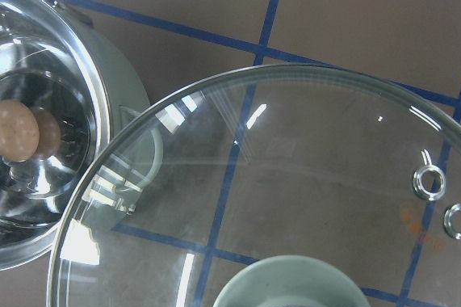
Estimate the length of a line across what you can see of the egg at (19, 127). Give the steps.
Physical span ~ 5.5 cm
Opposite edges: (19, 102), (19, 161)
Span in the image = 161 - 102 = 59 px
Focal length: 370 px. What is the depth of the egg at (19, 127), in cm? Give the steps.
Depth = focal length * physical span / span in the image = 370 * 5.5 / 59 = 34.5 cm
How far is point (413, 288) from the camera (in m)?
0.427
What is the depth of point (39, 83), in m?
0.379
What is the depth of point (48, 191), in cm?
38.6
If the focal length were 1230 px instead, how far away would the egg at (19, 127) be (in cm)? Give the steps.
Depth = focal length * physical span / span in the image = 1230 * 5.5 / 59 = 114.7 cm
